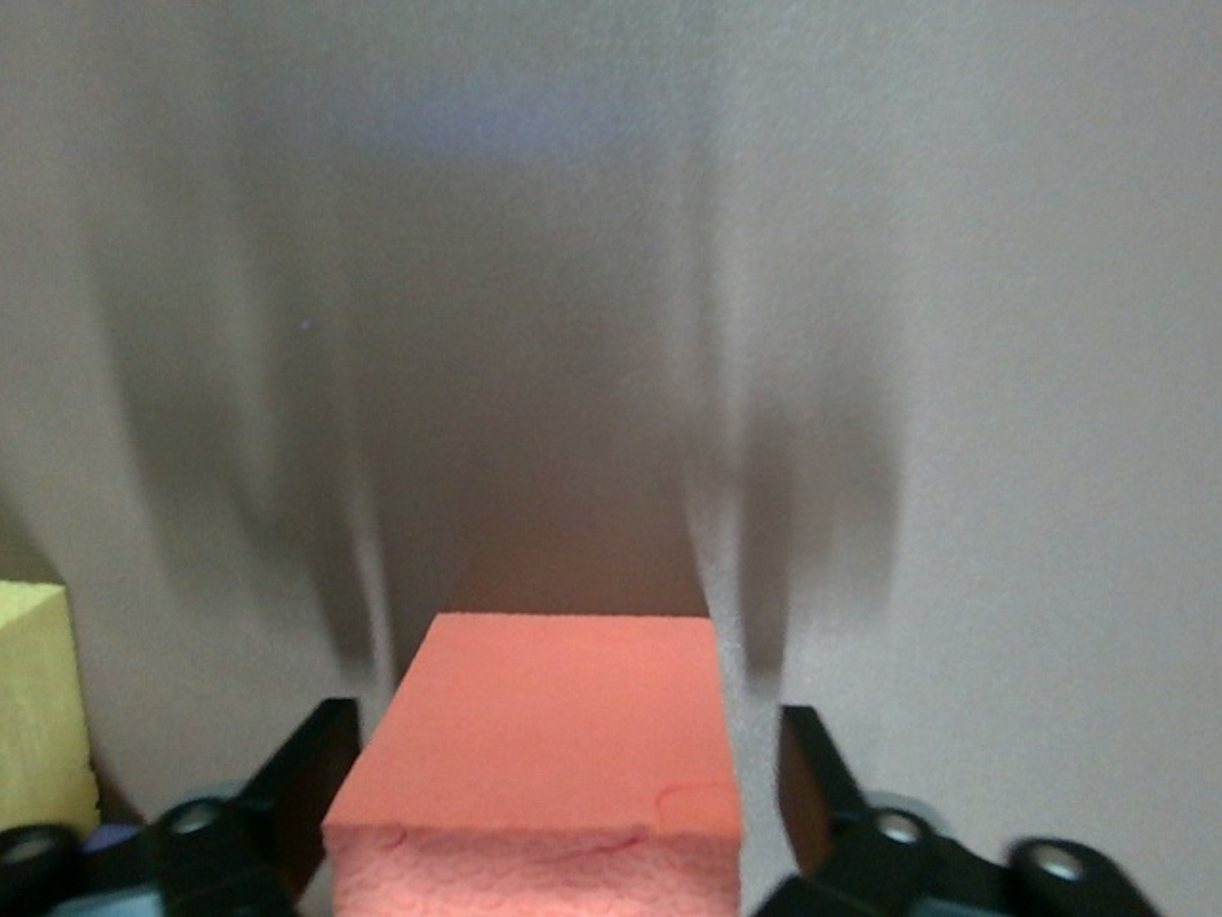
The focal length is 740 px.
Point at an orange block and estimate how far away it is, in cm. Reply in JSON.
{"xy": [545, 772], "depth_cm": 11.1}
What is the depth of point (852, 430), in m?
0.14
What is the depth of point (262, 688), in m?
0.17
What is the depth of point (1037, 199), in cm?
13.2
